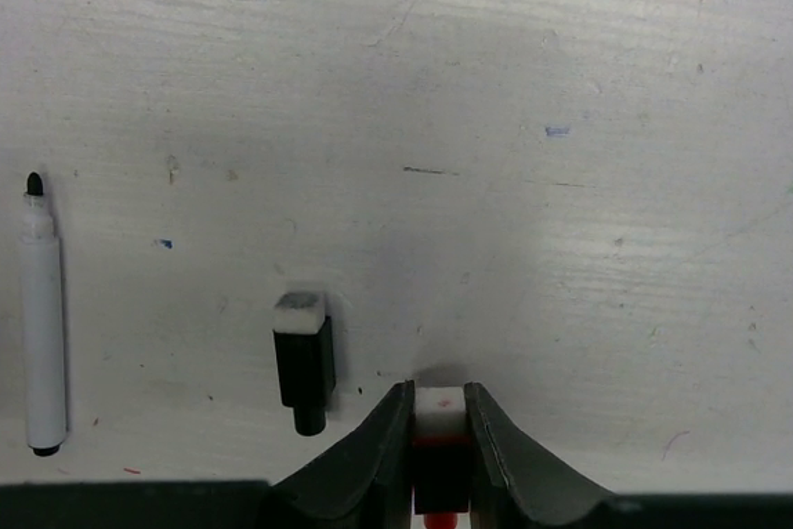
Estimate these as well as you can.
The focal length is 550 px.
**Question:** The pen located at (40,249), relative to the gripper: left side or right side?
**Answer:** The answer is left.

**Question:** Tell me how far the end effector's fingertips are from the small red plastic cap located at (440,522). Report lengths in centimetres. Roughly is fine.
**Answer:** Close to 4 centimetres.

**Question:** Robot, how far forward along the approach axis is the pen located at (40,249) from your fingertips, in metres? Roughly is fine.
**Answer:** Approximately 0.02 metres.

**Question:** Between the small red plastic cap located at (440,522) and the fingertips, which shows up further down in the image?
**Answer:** In the image, the small red plastic cap located at (440,522) appears further down.

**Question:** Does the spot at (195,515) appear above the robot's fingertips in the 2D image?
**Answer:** No.

